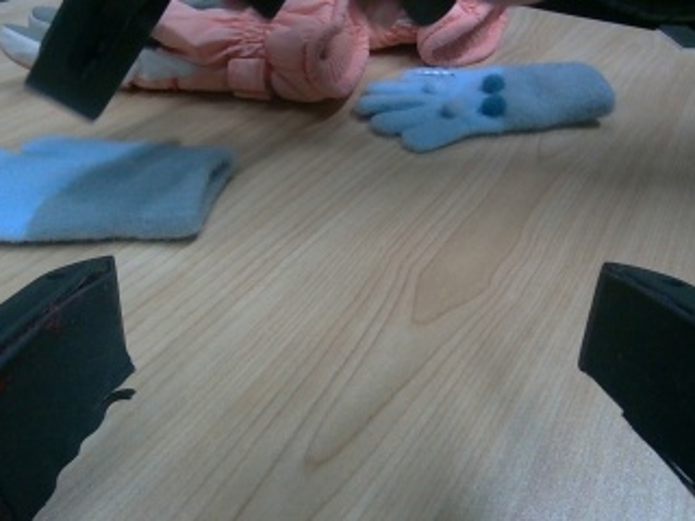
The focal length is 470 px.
farther item, pixel x=665, y=376 vs pixel x=398, y=313 - Pixel x=398, y=313
spatial distance pixel x=383, y=498 to pixel x=244, y=187 - 6 inches
depth reading for pixel x=383, y=498 - 5 inches
nearer to lens (pixel x=244, y=187 / pixel x=146, y=291) - Pixel x=146, y=291
